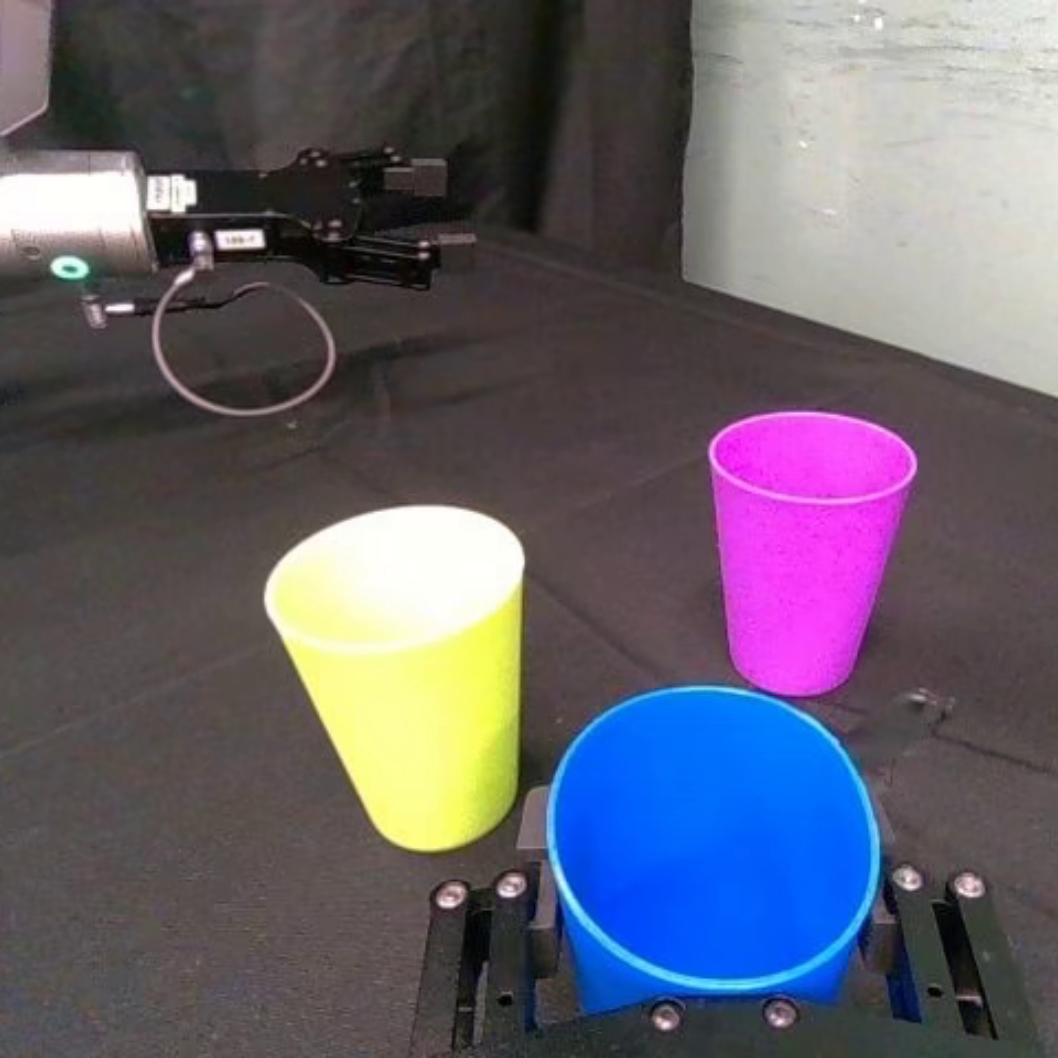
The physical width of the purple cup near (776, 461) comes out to 51 mm.
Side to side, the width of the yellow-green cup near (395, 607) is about 53 mm.
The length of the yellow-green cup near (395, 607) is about 92 mm.
